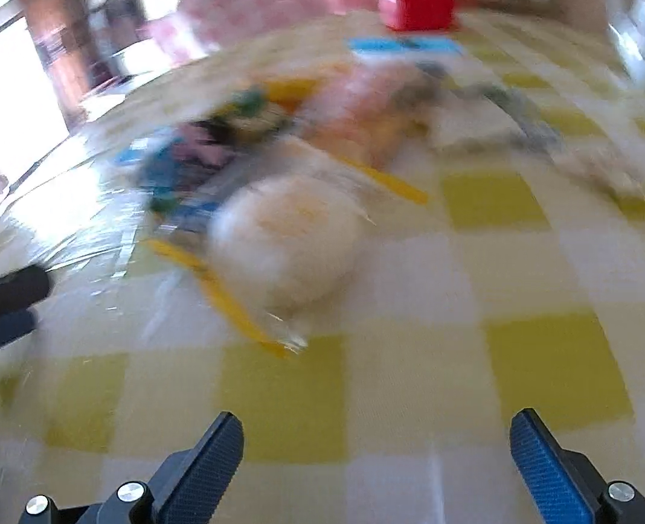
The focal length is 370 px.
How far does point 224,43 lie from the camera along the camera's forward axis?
106.1 centimetres

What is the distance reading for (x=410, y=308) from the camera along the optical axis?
0.503 ft

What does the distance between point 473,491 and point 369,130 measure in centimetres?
18.5

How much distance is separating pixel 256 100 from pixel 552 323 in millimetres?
227

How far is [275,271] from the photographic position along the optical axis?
0.14 m

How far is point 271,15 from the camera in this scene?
3.454ft

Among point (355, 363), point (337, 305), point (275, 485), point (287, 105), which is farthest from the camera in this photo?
point (287, 105)

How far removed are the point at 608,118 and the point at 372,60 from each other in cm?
23.1

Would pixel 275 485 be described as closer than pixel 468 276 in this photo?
Yes

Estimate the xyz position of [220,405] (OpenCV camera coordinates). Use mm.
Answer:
(-43, 57, 140)

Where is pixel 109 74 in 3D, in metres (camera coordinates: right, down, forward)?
(-2.770, -2.449, 3.720)

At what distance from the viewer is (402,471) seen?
10.7 cm

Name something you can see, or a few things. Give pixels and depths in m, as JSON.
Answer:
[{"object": "bun bag", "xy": [286, 242], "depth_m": 0.144}]

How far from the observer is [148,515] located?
0.06 metres

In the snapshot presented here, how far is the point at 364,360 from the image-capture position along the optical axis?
0.461ft

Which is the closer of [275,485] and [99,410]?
[275,485]

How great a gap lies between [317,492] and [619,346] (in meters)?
0.13

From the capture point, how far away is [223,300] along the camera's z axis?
0.17m
